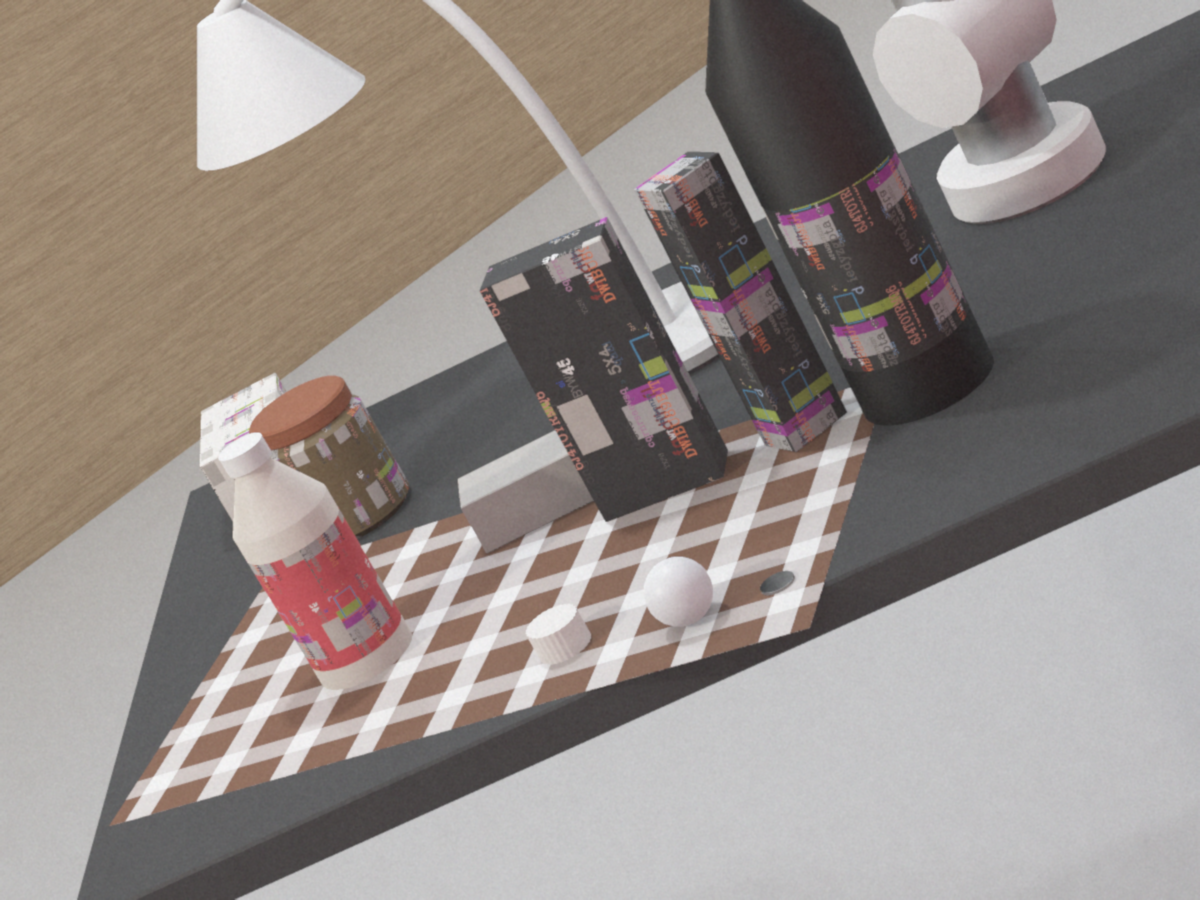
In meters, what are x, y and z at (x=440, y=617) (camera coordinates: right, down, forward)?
(-0.102, 0.107, 1.687)

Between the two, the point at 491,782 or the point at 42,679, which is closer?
the point at 491,782

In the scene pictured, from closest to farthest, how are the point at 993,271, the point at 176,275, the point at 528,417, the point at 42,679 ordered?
the point at 993,271 < the point at 528,417 < the point at 42,679 < the point at 176,275

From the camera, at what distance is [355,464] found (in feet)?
6.082

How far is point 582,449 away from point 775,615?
244 mm

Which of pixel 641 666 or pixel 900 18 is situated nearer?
pixel 641 666

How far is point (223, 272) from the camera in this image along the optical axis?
5230mm

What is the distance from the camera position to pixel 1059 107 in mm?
1862

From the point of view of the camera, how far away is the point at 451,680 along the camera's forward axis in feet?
5.244

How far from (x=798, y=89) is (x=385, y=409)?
65.6 centimetres

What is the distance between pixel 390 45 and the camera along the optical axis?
5410 millimetres

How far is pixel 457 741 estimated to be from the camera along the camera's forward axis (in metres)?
1.524

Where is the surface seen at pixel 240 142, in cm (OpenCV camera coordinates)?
(-25.8, -22.1, 188.9)

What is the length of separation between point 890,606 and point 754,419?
65.92 inches

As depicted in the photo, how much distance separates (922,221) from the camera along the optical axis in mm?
1583

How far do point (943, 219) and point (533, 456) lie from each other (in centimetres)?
36.1

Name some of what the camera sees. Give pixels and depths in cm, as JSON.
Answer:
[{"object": "coin", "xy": [777, 583], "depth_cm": 150.3}, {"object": "ball", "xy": [678, 591], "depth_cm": 149.1}]

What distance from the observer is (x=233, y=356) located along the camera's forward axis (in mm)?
5253
